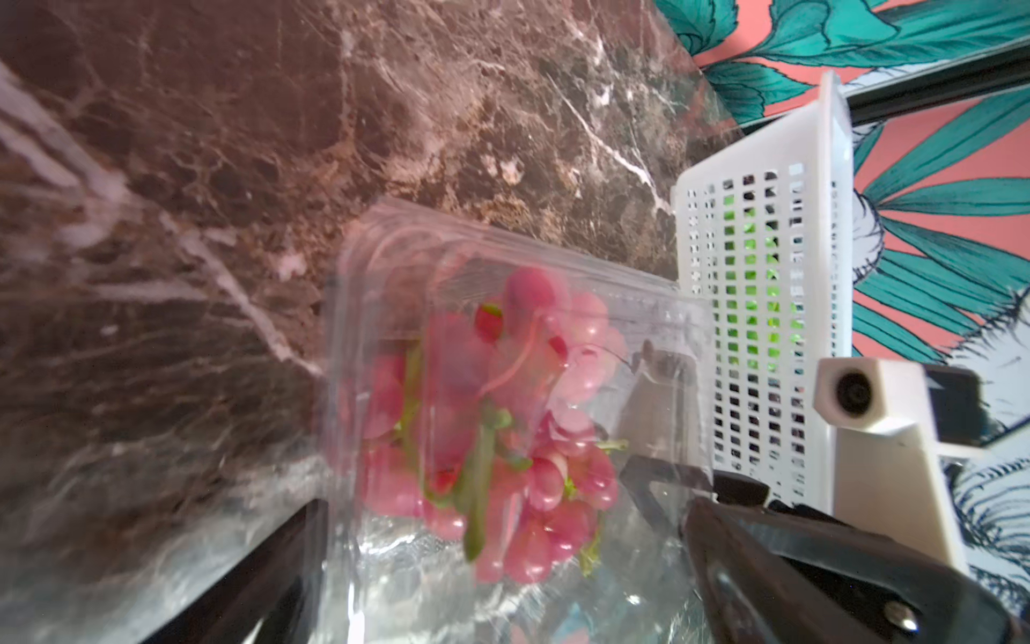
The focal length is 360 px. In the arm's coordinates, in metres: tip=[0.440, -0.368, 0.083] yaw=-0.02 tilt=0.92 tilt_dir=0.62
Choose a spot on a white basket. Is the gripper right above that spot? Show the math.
White basket: at (763, 199)
Spot straight below the gripper: (392, 458)
Error right in the image ≈ 0.232 m
Error up in the image ≈ 0.126 m
Image right, in the arm's axes = (cos(yaw), sin(yaw)) = (cos(-0.02), sin(-0.02)) = (1.000, -0.020)
Image up, in the arm's axes = (-sin(yaw), cos(yaw)) = (0.020, 1.000)
Move = error right × image right + error up × image up = 0.232 × (1.000, -0.020) + 0.126 × (0.020, 1.000) = (0.235, 0.121) m
Target = tip + move = (0.440, -0.368) + (0.235, 0.121) = (0.675, -0.247) m
Length of the move = √(0.235² + 0.121²) = 0.264 m
Lined up (within 0.02 m)? 0.264 ≥ 0.02, so no
